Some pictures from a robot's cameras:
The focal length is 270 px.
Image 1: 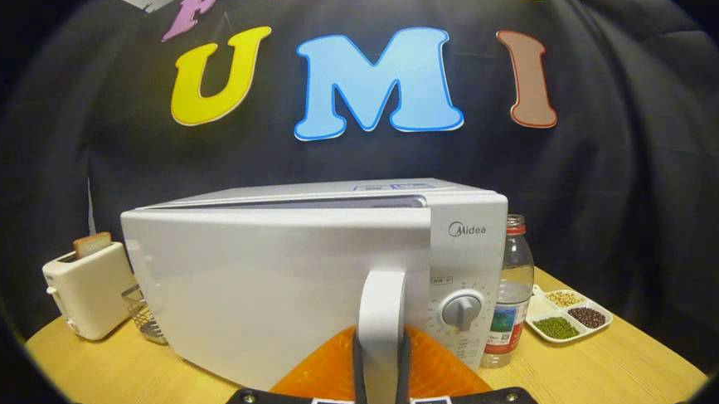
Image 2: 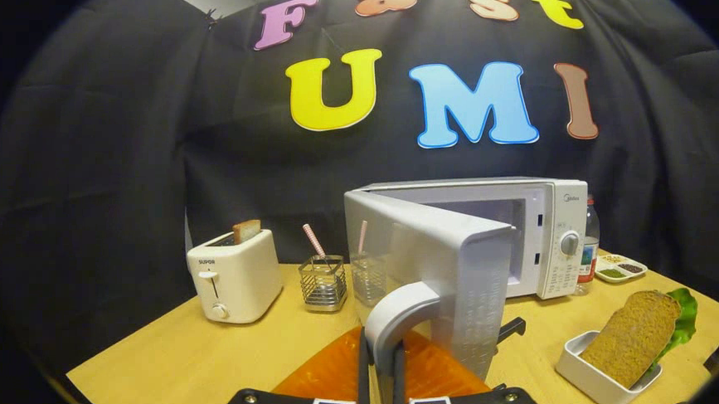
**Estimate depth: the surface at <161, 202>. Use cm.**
76.4 centimeters.

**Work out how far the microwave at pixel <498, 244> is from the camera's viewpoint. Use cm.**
10.6 centimeters.

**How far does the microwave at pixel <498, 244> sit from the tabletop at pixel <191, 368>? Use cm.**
45.5 centimeters.

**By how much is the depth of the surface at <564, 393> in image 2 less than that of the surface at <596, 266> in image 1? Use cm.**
33.1 centimeters.

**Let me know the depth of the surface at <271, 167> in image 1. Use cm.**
56.7 centimeters.

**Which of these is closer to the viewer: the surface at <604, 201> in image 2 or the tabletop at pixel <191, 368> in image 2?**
The tabletop at pixel <191, 368> in image 2.

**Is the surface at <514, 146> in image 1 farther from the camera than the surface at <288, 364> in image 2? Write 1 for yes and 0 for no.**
1

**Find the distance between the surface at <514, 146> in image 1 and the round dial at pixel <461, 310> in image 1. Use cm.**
45.7 centimeters.

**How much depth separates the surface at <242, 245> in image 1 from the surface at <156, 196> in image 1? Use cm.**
44.6 centimeters.

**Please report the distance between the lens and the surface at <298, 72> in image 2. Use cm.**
78.8 centimeters.

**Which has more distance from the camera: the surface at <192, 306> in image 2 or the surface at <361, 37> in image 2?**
The surface at <361, 37> in image 2.

